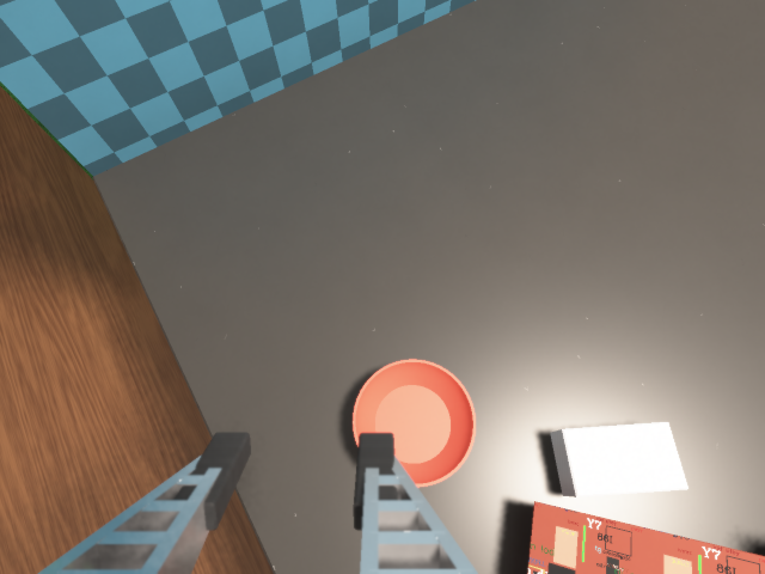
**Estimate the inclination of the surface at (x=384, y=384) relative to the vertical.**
36 degrees.

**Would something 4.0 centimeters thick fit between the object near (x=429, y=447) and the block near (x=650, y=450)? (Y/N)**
Y.

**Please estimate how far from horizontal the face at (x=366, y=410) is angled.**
55 degrees.

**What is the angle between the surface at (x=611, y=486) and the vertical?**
89 degrees.

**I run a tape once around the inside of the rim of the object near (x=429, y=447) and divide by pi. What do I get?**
8.5 centimeters.

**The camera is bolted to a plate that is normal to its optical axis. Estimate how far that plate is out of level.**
23 degrees.

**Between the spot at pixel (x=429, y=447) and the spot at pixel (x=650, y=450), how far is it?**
15.3 centimeters.

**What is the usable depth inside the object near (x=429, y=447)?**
2.0 centimeters.

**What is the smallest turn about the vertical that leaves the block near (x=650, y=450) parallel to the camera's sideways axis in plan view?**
4 degrees.

